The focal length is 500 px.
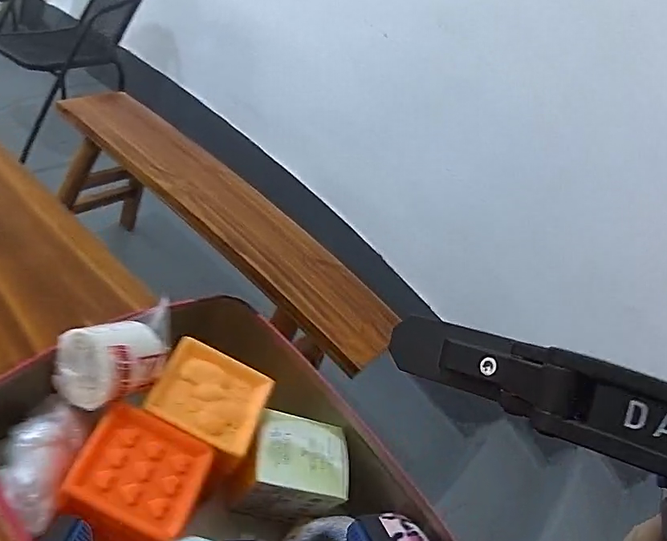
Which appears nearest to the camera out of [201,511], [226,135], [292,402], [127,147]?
[201,511]

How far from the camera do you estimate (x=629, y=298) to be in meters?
1.182

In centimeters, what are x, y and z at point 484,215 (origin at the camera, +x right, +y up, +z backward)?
(43.5, 17.1, -138.0)

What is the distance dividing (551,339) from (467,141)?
59.5 centimetres

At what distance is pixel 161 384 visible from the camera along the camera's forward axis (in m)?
0.218

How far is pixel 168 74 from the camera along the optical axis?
1924mm

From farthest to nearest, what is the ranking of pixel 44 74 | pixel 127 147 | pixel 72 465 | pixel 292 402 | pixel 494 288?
1. pixel 44 74
2. pixel 494 288
3. pixel 127 147
4. pixel 292 402
5. pixel 72 465

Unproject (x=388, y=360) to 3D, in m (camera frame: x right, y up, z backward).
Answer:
(0.186, -0.290, -1.616)

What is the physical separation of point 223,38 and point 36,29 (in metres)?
1.602

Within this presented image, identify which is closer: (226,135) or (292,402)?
(292,402)

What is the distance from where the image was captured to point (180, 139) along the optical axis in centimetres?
115.9

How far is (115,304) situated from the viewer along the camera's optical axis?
0.311m

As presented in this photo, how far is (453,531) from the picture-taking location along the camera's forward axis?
988 mm

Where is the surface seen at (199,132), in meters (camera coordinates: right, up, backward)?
(-0.506, 0.575, -1.900)

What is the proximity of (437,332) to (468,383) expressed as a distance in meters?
0.018

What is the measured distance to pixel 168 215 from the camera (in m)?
1.629

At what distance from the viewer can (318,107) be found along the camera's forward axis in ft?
5.208

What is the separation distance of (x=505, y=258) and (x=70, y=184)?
1186 millimetres

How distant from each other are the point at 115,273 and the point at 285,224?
2.446 feet

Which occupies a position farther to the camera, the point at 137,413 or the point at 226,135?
the point at 226,135

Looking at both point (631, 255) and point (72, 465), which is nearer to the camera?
point (72, 465)

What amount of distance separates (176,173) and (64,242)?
739 millimetres

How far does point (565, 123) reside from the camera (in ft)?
3.894
